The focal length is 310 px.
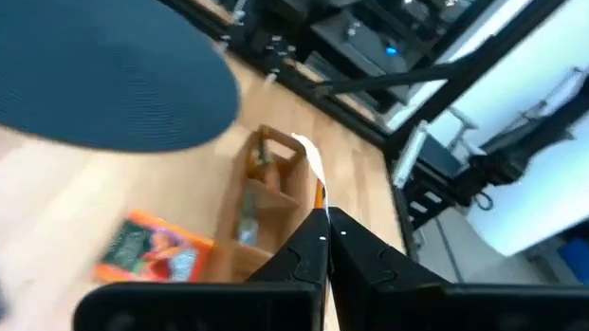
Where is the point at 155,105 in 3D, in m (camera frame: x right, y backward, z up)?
(-0.166, -0.366, 0.071)

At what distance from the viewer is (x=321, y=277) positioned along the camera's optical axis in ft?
0.200

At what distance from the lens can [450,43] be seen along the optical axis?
10.054 ft

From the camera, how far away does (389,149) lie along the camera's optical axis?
69.3cm

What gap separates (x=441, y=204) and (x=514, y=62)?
2789 millimetres

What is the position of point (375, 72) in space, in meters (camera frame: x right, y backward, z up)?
(0.233, -0.887, 0.268)

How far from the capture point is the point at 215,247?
0.900ft

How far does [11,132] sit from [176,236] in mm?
158

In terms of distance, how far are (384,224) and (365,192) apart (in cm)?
6.5

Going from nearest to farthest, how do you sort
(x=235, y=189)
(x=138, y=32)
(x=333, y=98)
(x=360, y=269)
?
1. (x=360, y=269)
2. (x=235, y=189)
3. (x=138, y=32)
4. (x=333, y=98)

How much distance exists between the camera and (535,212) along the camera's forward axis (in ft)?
9.196

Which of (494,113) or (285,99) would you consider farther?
(494,113)

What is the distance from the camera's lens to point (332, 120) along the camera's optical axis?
2.136 feet

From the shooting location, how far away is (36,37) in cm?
33.2

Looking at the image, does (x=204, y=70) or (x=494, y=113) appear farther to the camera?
(x=494, y=113)

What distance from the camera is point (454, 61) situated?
576 millimetres

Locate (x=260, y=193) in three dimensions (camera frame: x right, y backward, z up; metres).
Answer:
(-0.034, -0.309, -0.028)

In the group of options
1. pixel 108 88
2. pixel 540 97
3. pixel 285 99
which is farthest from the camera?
pixel 540 97

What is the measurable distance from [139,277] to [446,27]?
3.577 metres

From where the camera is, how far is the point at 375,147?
0.689 metres

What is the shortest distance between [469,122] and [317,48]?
185.0 cm

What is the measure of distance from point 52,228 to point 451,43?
3569 millimetres

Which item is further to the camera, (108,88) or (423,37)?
(423,37)
